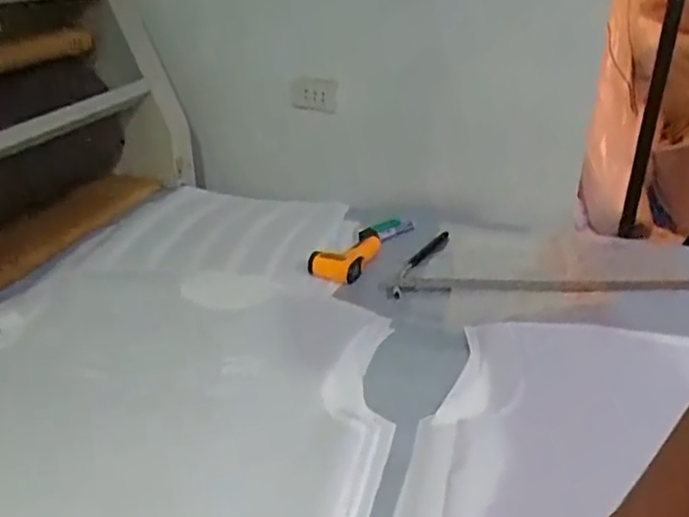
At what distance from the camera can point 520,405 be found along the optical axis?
82.5 cm

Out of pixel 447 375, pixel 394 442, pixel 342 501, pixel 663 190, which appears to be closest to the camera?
pixel 342 501

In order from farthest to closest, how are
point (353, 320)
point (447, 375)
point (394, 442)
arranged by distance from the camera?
1. point (353, 320)
2. point (447, 375)
3. point (394, 442)

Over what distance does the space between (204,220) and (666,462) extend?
102.3 centimetres

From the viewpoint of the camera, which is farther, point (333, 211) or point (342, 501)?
point (333, 211)

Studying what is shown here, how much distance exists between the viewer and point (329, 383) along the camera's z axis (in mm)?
868

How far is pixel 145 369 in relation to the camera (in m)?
0.877

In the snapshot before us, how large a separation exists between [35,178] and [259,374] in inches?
25.09

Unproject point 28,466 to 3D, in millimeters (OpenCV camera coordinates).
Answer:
(-369, 243, 757)

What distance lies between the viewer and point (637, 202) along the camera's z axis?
2.578 metres

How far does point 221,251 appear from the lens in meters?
1.190

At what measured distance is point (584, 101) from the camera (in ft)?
4.398

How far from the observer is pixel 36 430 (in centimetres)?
79.3

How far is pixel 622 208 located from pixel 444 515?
2239mm

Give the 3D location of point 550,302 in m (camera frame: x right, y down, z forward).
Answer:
(0.325, 0.069, 1.022)

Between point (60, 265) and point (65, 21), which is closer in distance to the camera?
point (60, 265)

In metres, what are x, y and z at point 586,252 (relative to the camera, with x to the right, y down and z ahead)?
(0.495, -0.011, 1.328)

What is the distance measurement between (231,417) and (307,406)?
9.7 cm

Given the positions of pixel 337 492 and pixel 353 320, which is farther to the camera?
pixel 353 320

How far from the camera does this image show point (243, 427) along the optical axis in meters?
0.795

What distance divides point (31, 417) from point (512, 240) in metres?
0.903

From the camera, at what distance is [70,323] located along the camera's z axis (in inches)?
37.31

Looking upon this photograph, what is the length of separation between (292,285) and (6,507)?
0.530 metres
